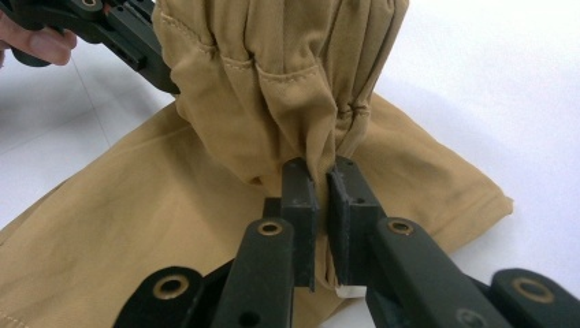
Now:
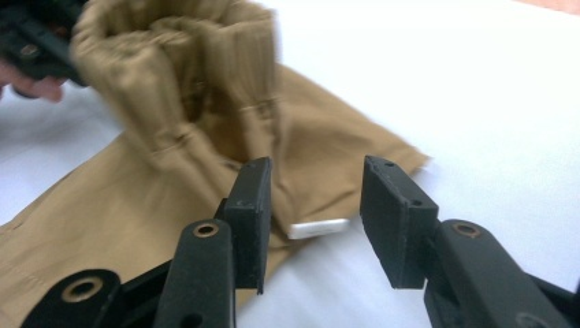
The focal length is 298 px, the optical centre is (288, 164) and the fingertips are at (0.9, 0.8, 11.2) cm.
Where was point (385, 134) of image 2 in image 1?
[465, 165]
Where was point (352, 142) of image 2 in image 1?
[420, 170]
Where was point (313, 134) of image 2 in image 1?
[370, 151]
